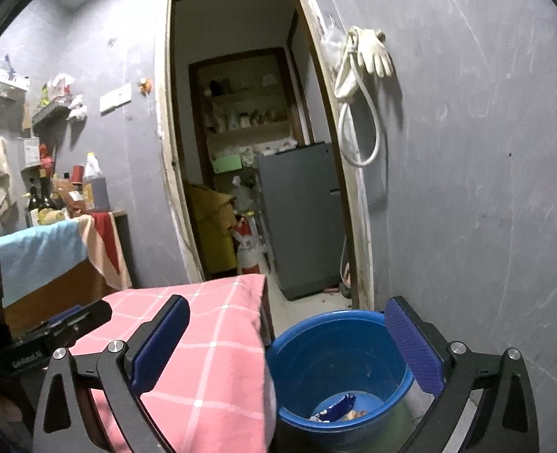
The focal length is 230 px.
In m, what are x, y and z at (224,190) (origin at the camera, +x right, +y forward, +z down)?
(-0.462, 1.942, -0.306)

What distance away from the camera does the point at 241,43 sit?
1.712 meters

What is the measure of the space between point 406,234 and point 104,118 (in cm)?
134.4

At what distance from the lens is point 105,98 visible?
707mm

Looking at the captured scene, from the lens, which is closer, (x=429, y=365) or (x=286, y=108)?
(x=429, y=365)

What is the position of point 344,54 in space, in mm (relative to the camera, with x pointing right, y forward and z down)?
(235, 659, -629)

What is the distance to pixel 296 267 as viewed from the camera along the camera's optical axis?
4.295ft

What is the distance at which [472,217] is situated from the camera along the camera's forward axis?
1.431 feet

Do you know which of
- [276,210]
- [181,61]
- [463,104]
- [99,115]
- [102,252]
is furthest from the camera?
[181,61]

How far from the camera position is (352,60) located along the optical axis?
0.643 m

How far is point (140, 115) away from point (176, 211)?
0.436 meters

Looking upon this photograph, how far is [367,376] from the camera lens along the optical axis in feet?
1.470

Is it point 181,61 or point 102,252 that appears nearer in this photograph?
point 102,252

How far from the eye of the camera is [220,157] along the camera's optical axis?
6.523 feet

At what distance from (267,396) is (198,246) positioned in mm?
787

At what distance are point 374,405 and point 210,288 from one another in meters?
0.507

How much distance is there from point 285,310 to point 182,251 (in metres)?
0.700

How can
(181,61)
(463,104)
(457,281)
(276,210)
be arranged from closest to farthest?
(463,104) < (457,281) < (276,210) < (181,61)

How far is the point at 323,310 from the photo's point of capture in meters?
1.193

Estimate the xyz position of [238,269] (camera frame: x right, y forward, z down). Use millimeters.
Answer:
(-322, 1850, 348)

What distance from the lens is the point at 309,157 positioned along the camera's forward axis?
1227 mm

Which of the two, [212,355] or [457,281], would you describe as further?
[457,281]

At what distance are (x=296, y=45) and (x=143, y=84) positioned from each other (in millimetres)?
1452
